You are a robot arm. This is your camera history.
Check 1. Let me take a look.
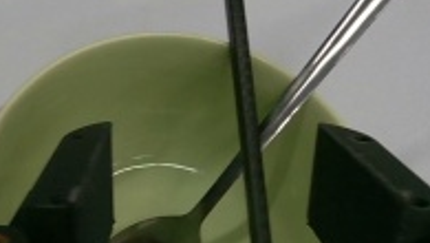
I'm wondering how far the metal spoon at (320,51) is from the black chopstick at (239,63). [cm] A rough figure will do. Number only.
3
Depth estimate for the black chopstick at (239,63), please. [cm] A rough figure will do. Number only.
16
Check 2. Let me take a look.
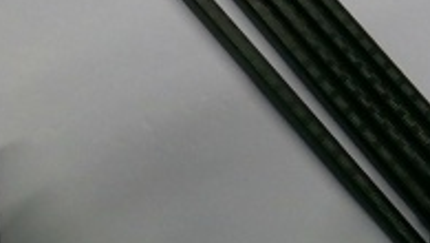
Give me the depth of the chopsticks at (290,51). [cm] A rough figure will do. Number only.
12
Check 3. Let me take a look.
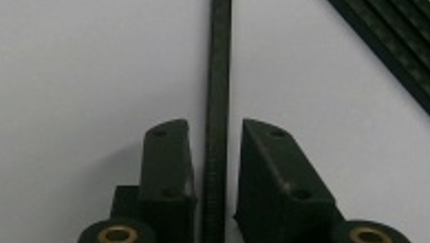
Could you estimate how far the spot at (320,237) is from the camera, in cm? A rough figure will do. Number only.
7
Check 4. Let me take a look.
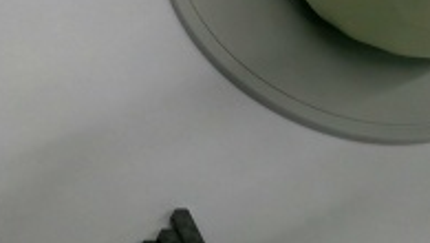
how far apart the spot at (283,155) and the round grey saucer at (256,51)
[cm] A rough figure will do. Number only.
4
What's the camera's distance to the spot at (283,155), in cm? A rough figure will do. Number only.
16
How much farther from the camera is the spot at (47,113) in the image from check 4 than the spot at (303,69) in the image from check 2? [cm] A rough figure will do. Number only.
3
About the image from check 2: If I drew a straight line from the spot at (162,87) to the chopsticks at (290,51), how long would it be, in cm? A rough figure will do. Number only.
3
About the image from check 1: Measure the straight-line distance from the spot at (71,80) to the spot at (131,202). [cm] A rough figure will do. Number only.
6
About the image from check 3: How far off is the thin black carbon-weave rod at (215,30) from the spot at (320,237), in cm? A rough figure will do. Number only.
7
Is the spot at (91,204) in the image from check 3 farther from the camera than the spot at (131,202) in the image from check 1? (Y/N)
N.
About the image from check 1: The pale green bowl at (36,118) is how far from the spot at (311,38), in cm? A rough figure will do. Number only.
18
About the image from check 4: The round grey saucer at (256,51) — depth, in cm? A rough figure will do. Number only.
17
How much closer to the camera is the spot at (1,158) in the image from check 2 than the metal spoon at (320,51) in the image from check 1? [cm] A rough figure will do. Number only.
6
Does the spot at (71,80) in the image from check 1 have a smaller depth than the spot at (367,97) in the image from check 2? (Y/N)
N.
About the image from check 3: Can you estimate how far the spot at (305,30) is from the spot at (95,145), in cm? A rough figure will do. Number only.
7
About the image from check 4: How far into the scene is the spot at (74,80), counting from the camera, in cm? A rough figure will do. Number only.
16
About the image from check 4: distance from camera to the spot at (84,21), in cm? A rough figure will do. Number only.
17
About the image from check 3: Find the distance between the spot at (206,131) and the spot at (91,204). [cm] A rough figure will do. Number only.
3
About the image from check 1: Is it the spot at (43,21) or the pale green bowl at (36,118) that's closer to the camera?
pale green bowl at (36,118)
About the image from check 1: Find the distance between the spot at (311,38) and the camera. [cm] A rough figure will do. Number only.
28
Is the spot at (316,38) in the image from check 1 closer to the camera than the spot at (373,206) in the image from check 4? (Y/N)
N.
